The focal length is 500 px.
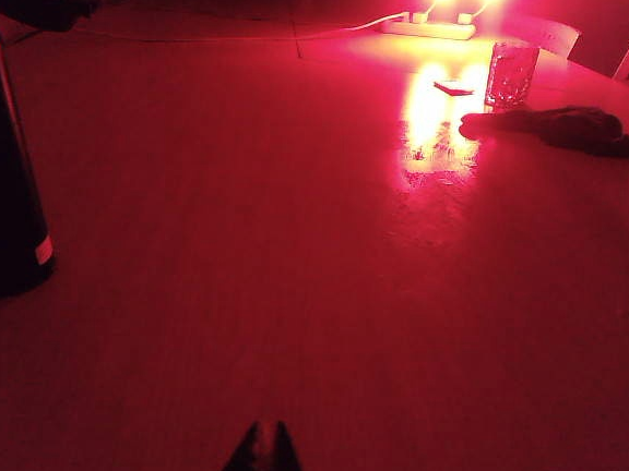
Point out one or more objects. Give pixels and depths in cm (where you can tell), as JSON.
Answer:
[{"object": "small clear tumbler", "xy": [511, 75]}, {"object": "power strip", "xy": [436, 27]}, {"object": "dark cloth", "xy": [567, 125], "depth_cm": 69.2}]

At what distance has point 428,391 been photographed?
0.977 ft

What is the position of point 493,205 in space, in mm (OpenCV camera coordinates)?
(187, -31, 522)

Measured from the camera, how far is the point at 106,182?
54.2 cm

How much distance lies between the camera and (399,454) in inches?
10.24

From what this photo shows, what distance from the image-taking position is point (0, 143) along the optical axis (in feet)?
1.027

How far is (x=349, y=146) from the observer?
0.666 m

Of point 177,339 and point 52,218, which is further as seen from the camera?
point 52,218

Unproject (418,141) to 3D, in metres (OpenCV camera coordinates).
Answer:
(0.145, -0.131, 0.691)

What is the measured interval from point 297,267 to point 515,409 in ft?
0.631

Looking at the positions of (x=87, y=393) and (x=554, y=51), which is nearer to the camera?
(x=87, y=393)

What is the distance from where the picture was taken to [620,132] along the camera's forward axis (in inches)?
26.30

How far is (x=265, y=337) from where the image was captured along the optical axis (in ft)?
1.099

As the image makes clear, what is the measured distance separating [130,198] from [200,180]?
3.13 inches

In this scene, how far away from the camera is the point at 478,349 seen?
1.089 ft

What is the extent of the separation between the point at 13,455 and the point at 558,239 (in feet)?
1.474

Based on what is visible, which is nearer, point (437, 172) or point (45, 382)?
point (45, 382)

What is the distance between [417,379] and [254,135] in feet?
1.558
